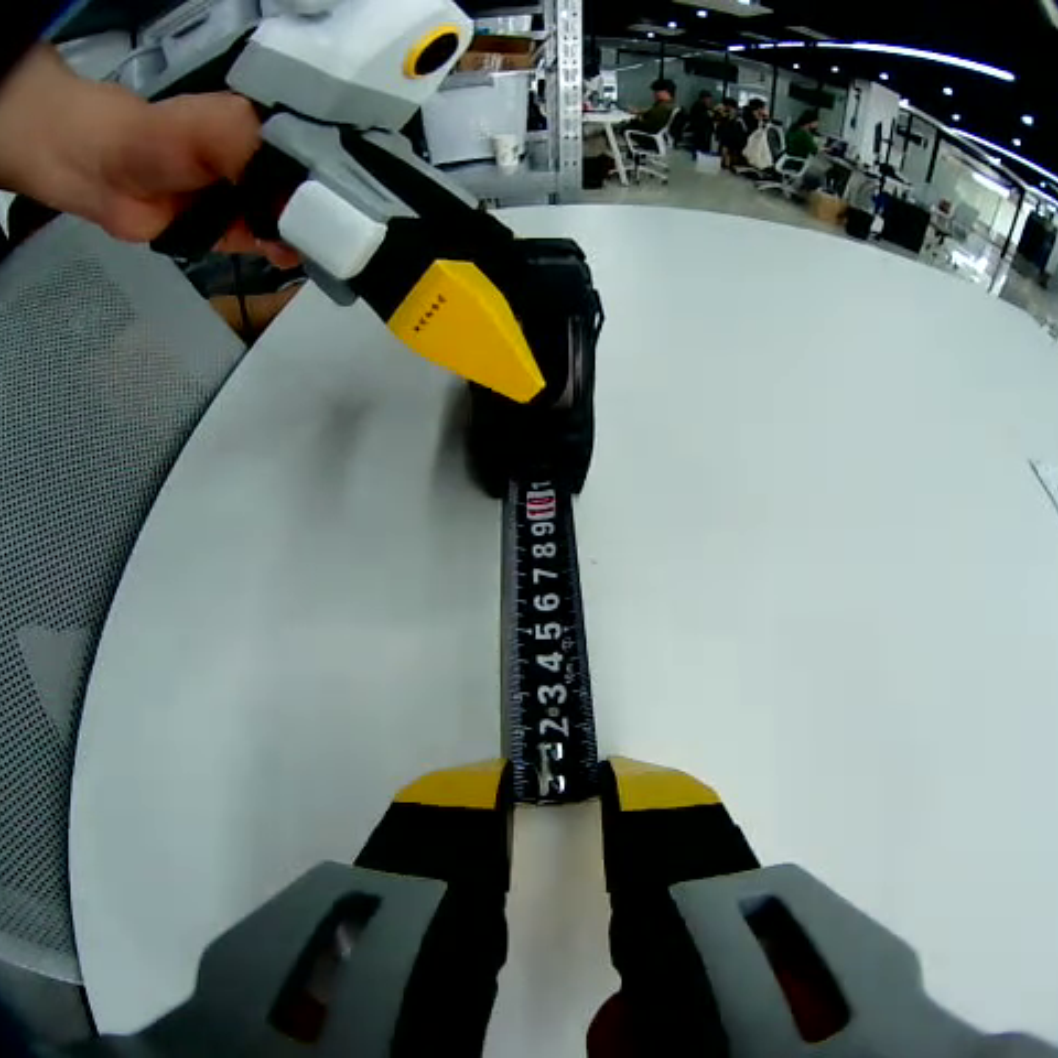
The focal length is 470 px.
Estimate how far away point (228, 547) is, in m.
0.18
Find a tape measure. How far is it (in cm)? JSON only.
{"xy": [549, 710], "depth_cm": 11.7}
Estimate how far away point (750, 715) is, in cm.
13.0
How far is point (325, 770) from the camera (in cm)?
12.4
